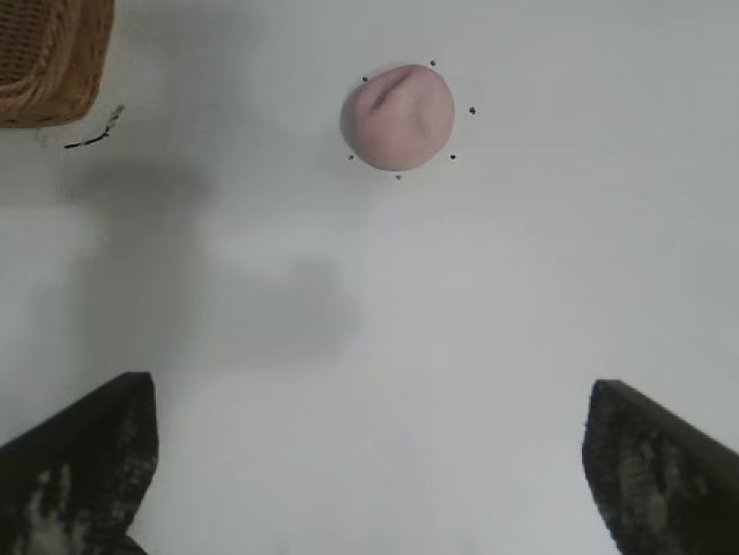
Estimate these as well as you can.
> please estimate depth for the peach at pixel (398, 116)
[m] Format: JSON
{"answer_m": 0.362}
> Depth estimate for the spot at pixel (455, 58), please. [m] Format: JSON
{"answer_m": 0.417}
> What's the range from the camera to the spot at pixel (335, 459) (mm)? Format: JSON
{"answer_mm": 349}
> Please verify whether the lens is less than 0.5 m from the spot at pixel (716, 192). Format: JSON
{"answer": true}
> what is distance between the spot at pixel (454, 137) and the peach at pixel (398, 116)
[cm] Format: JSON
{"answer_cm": 5.5}
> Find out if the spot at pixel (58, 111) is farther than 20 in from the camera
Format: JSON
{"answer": false}
